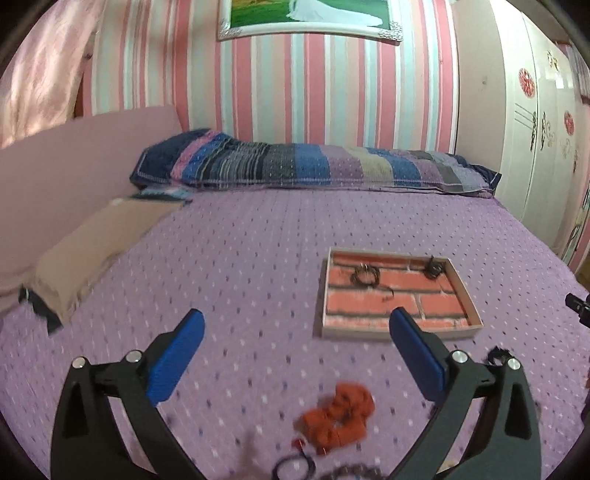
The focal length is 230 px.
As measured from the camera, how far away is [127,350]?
306 millimetres

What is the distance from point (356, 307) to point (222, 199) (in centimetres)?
75.6

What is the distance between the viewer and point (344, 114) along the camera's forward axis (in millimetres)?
1432

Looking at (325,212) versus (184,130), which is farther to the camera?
(184,130)

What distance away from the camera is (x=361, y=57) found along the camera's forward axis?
1.178 metres

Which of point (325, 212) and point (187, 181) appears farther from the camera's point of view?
point (187, 181)

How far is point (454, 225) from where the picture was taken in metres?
0.744

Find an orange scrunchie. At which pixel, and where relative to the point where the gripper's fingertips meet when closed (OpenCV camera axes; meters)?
(337, 412), offset (0.055, 0.182, 0.097)

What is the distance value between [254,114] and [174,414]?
172.5 centimetres

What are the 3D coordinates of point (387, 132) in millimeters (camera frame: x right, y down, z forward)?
(688, -827, 1466)

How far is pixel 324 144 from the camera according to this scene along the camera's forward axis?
5.120ft

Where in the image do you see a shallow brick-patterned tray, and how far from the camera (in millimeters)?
(375, 302), 437 millimeters

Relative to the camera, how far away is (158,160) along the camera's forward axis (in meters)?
1.076

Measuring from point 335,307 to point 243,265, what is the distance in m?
0.255

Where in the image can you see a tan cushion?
(92, 251)

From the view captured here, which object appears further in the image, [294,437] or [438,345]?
[294,437]

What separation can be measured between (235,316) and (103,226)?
2.297 feet

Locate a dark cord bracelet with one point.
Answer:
(366,275)

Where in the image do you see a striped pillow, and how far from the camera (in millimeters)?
(313,166), 1047 millimeters

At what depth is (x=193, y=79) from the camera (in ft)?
4.267

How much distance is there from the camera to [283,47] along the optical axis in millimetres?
1178

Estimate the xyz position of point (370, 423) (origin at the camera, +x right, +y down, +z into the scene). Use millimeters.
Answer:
(104, 252, 229)
